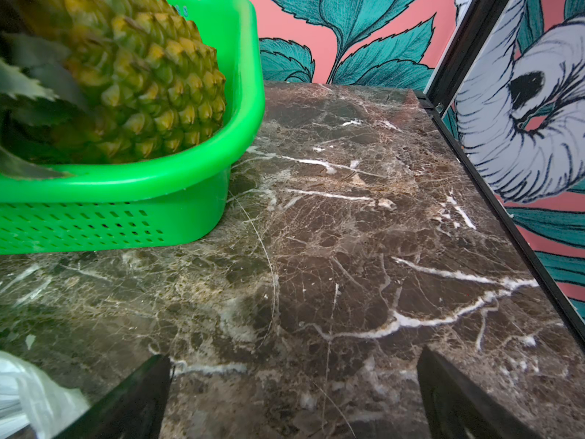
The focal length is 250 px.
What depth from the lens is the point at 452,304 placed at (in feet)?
0.595

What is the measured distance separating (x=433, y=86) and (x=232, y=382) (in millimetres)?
481

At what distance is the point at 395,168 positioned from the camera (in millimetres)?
266

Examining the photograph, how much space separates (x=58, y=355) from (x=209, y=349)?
0.085 meters

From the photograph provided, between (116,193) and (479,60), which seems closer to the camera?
(116,193)

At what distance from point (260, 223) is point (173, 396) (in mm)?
121

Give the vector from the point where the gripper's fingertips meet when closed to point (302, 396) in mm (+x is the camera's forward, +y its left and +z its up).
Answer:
(46, -6, -42)

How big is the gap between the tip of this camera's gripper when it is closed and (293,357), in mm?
63

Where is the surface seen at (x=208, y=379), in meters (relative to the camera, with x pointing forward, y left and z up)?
(0.140, 0.049, -0.087)

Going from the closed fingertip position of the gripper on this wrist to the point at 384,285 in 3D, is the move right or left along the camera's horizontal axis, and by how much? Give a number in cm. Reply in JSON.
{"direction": "right", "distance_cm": 7.0}

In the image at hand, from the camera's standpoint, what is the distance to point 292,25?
13.83 inches

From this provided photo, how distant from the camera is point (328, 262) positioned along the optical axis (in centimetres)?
19.2

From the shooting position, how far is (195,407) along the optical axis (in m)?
0.132

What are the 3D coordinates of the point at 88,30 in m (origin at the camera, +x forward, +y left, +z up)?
(0.106, 0.087, 0.075)

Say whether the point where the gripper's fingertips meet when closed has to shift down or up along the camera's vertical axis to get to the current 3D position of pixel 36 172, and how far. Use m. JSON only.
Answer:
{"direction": "up", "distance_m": 0.068}

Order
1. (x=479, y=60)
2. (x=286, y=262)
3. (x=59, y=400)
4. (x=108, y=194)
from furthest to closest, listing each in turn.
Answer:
1. (x=479, y=60)
2. (x=286, y=262)
3. (x=59, y=400)
4. (x=108, y=194)

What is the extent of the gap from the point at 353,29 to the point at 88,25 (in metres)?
0.353

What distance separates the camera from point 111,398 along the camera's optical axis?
0.073 meters

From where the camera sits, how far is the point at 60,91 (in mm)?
88

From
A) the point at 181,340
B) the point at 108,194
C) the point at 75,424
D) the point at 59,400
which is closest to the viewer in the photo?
the point at 75,424

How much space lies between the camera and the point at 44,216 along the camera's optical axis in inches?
4.87

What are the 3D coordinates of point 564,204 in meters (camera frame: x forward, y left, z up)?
(0.252, -0.277, 0.014)

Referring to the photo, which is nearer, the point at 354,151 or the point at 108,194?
the point at 108,194

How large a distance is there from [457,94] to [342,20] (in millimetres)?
214

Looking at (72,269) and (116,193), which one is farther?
(72,269)

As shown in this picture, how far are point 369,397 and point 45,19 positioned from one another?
0.222m

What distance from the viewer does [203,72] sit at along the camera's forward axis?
16.5 centimetres
